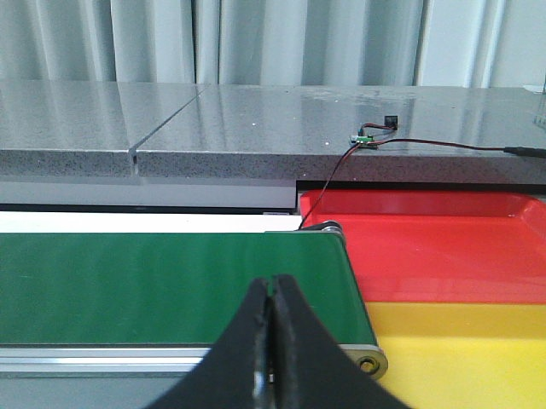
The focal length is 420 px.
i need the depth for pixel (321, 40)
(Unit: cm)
122.6 cm
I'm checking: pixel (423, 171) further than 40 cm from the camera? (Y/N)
Y
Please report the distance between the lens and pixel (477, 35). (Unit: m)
1.125 m
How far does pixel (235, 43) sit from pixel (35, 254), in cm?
95.8 cm
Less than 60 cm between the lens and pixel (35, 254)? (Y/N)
Y
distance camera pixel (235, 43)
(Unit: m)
1.194 m
